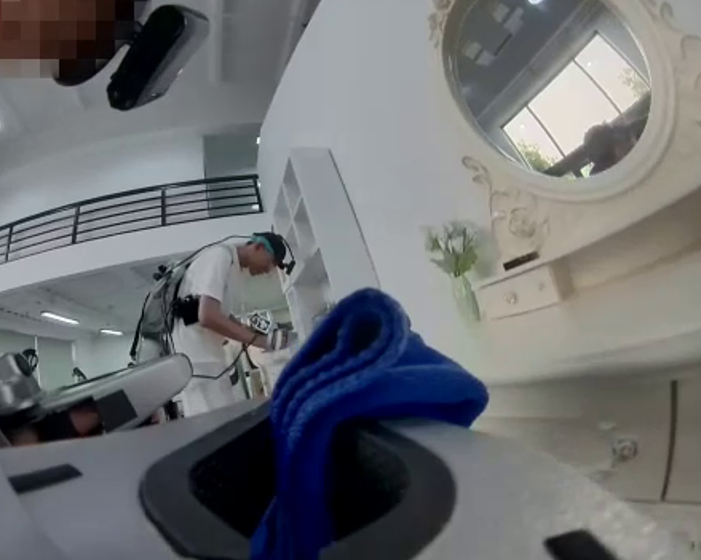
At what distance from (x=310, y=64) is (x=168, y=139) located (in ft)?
12.987

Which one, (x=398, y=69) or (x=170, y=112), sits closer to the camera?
(x=398, y=69)

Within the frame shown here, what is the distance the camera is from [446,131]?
0.656 m

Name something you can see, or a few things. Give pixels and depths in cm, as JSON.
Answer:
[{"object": "blue cloth", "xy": [348, 358], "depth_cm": 8.3}]

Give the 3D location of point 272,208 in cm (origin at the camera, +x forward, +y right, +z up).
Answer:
(306.2, -103.8, 98.5)

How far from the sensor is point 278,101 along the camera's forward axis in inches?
80.64

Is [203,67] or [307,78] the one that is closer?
[307,78]

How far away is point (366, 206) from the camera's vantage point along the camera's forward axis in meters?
1.158

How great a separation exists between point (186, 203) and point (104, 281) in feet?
6.902

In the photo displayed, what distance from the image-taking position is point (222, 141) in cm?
401.4

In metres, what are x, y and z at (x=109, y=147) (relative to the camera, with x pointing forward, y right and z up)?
(2.709, -4.287, 2.508)

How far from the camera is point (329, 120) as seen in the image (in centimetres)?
128.1

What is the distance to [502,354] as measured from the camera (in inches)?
21.81

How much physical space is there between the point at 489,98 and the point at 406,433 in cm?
76.9

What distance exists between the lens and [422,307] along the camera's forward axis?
939 millimetres

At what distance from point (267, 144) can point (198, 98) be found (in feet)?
9.097

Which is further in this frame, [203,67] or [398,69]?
[203,67]

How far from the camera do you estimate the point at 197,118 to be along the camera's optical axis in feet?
11.306
